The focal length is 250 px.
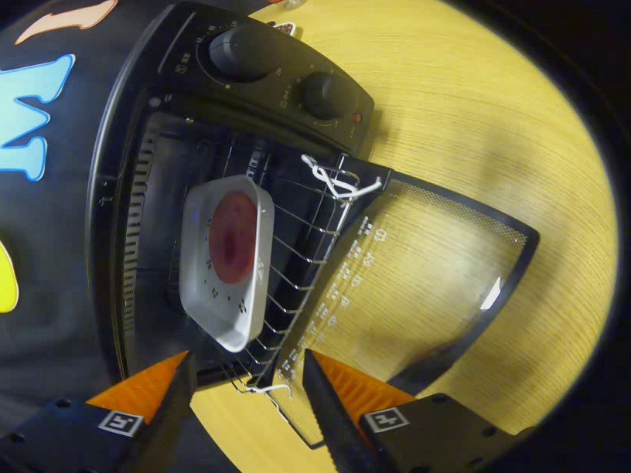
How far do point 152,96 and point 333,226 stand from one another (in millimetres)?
147

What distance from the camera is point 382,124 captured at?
0.686ft

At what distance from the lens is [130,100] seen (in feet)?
0.224

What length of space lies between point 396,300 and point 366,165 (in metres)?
0.118

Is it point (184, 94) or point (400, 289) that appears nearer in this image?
point (184, 94)

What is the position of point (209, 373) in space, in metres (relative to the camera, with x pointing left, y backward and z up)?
(0.095, -0.192, -0.155)

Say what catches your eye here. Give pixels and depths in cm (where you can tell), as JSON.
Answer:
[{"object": "wire rack", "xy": [303, 249]}, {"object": "wooden table", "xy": [485, 125]}, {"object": "black toaster oven", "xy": [214, 125], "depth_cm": 10.7}, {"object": "white square dish", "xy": [214, 310], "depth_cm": 20.4}, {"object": "black booth cloth", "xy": [6, 341]}]

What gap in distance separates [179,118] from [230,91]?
1.18 inches

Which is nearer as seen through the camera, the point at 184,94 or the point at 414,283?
the point at 184,94

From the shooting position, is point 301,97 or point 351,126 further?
point 351,126

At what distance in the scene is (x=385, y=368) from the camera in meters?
0.176

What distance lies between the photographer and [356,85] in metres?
0.149

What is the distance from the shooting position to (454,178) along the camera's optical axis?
0.537 ft

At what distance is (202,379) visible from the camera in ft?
0.601

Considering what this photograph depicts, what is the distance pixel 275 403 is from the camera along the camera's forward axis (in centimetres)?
24.9

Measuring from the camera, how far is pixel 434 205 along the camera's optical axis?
17.4 centimetres

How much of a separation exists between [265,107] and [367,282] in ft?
0.550

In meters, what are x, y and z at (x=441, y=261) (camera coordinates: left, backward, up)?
(-0.095, -0.166, -0.019)
